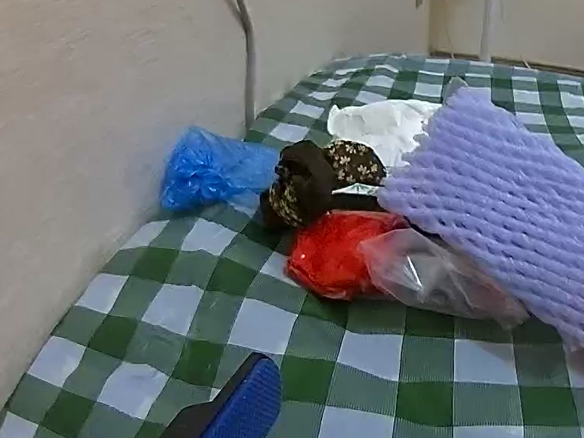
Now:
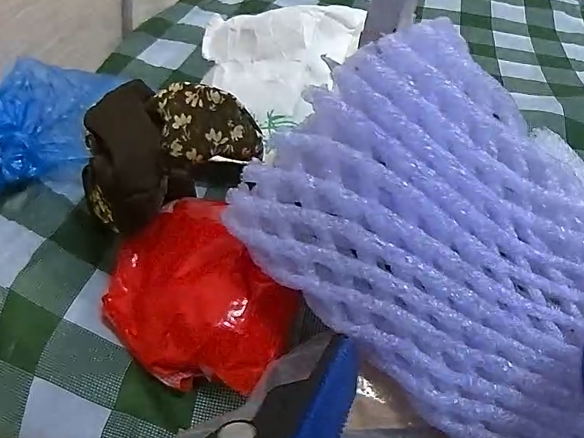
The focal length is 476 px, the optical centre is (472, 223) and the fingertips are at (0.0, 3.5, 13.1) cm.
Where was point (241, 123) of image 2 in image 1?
[376, 163]
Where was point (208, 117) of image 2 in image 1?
[359, 159]
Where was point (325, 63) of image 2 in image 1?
[408, 135]
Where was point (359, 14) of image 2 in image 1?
[426, 105]
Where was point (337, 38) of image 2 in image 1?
[413, 120]
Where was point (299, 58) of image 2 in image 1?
[393, 132]
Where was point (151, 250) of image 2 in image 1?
[319, 233]
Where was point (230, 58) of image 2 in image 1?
[346, 133]
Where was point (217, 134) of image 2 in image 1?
[364, 168]
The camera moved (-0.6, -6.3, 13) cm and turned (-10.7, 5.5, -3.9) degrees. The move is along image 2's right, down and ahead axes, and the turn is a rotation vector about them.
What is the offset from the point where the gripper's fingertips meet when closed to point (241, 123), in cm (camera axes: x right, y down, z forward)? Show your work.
In image 1: (376, 163)
Lens distortion: too large to triangulate
Depth ~ 14.4 cm
Right of the camera ~ -7.8 cm
Down from the camera ~ -3.3 cm
From the fingertips = (right, down, depth) - fingertips = (-7.8, -3.3, 14.4) - (0.0, 3.5, 13.1) = (-7.8, -6.8, 1.3) cm
Is that point where the fingertips would close? no
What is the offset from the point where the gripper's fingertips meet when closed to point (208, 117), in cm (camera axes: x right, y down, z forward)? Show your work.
In image 1: (359, 159)
Lens distortion: too large to triangulate
Depth ~ 13.6 cm
Right of the camera ~ -8.7 cm
Down from the camera ~ -3.5 cm
From the fingertips = (right, down, depth) - fingertips = (-8.7, -3.5, 13.6) - (0.0, 3.5, 13.1) = (-8.7, -7.0, 0.5) cm
Is that point where the fingertips would close? no
